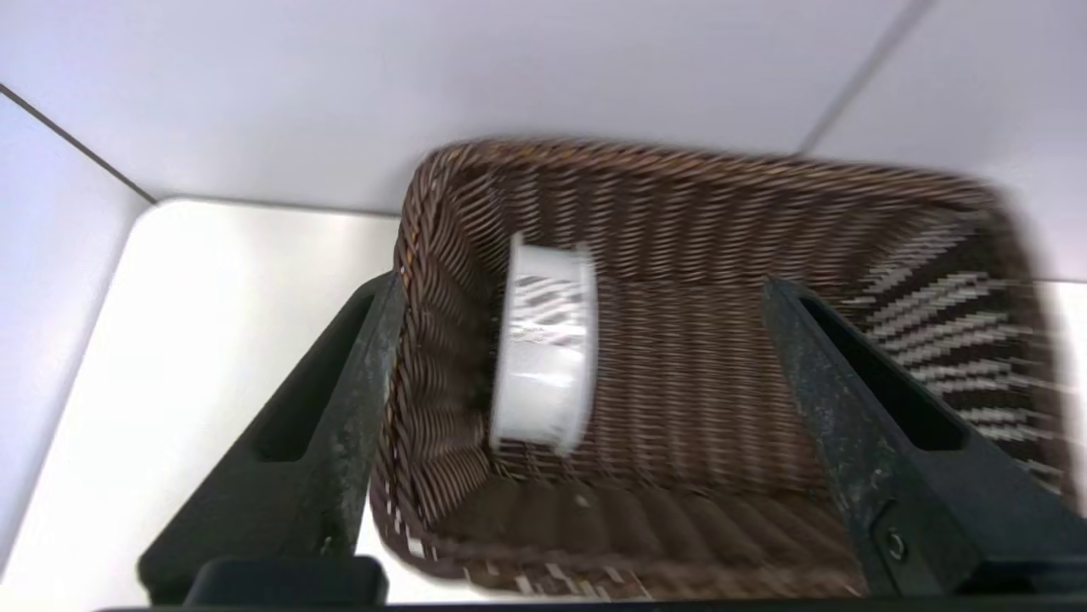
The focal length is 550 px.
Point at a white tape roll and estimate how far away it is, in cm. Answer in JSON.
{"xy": [544, 354], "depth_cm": 23.7}
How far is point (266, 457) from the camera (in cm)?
7.6
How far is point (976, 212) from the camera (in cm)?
26.9
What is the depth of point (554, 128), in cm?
27.4
